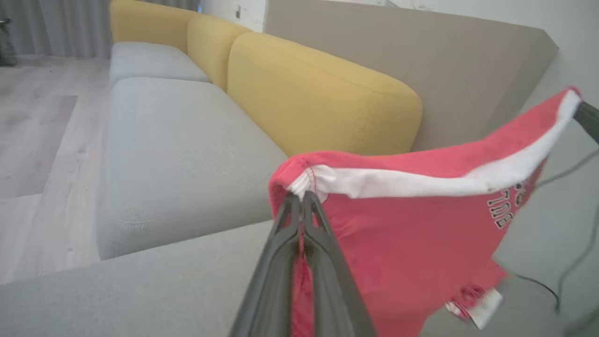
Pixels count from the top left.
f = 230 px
- Find which of the spot at pixel (91,54) and the spot at pixel (534,84) lies farther from the camera.
= spot at pixel (91,54)
- Along the viewing direction, how far away is the spot at pixel (60,23)? Give it in centimetres. Leave out the unit.
= 226.2
- What's the range from the camera to the spot at pixel (351,63)? Give it in centimetres. Leave out the unit.
= 78.8
- How far does the spot at pixel (62,59) lie from the point of view of this shot? Give it in centimetres. Leave out the unit.
= 231.9
